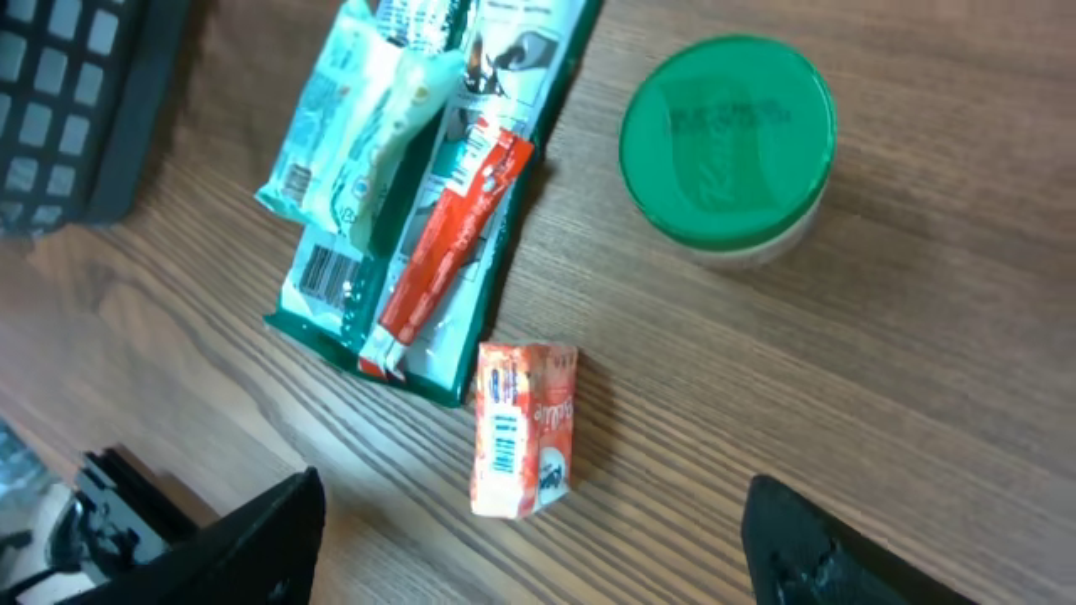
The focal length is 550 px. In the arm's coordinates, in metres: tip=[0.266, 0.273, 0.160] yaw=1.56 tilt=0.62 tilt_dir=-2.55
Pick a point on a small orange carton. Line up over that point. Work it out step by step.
Small orange carton: pixel (525, 426)
Where the gripper would land: (674, 401)
Error right in the picture ≈ -0.053 m
Error up in the picture ≈ -0.007 m
Picture right, in the arm's axes = (cos(yaw), sin(yaw)) = (cos(1.56), sin(1.56)) = (0.011, 1.000)
Picture up, in the arm's axes = (-sin(yaw), cos(yaw)) = (-1.000, 0.011)
Move = error right × picture right + error up × picture up = -0.053 × (0.011, 1.000) + (-0.007) × (-1.000, 0.011) = (0.006, -0.053) m
New position = tip + move = (0.266, 0.273) + (0.006, -0.053) = (0.272, 0.220) m
Length of the move = √(0.006² + (-0.053)²) = 0.053 m
Lined up before moving (within 0.02 m)? 0.053 ≥ 0.02, so no
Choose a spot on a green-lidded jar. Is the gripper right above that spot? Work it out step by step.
Green-lidded jar: pixel (725, 143)
Where the gripper would land: (674, 401)
Error right in the picture ≈ 0.029 m
Error up in the picture ≈ 0.089 m
Picture right, in the arm's axes = (cos(yaw), sin(yaw)) = (cos(1.56), sin(1.56)) = (0.011, 1.000)
Picture up, in the arm's axes = (-sin(yaw), cos(yaw)) = (-1.000, 0.011)
Move = error right × picture right + error up × picture up = 0.029 × (0.011, 1.000) + 0.089 × (-1.000, 0.011) = (-0.089, 0.030) m
New position = tip + move = (0.266, 0.273) + (-0.089, 0.030) = (0.177, 0.303) m
Length of the move = √((-0.089)² + 0.030²) = 0.094 m
Lined up (within 0.02 m)? 0.094 ≥ 0.02, so no
